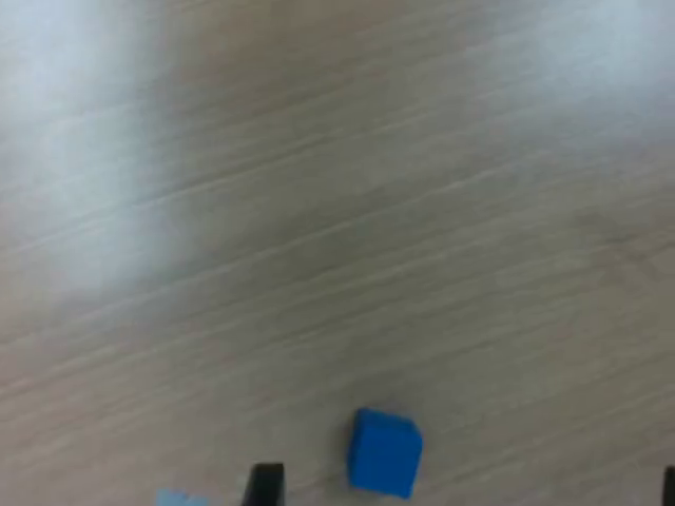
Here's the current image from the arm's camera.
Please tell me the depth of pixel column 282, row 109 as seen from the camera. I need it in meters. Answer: approx. 0.284 meters
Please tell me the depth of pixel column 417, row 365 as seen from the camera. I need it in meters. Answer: approx. 0.290 meters
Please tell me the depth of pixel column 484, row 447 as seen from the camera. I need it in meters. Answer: approx. 0.292 meters
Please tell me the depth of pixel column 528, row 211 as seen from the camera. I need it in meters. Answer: approx. 0.290 meters
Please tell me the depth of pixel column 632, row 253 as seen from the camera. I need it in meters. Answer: approx. 0.293 meters
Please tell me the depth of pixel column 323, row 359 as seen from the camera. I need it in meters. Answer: approx. 0.288 meters
